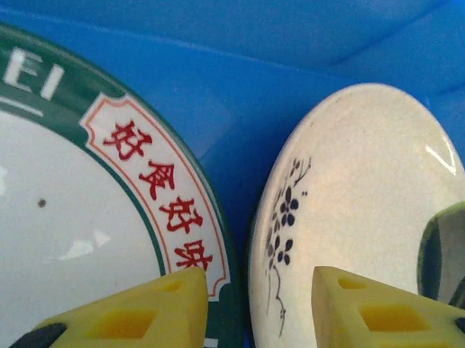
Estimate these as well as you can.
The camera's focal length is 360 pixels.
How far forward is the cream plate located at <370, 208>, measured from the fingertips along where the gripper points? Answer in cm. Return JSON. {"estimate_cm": 6.7}
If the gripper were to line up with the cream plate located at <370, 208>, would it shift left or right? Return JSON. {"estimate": "right"}
